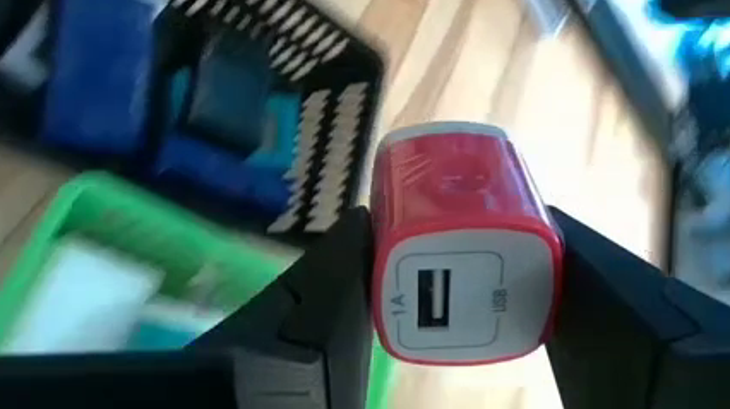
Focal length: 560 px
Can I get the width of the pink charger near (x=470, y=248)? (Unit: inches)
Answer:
1 inch.
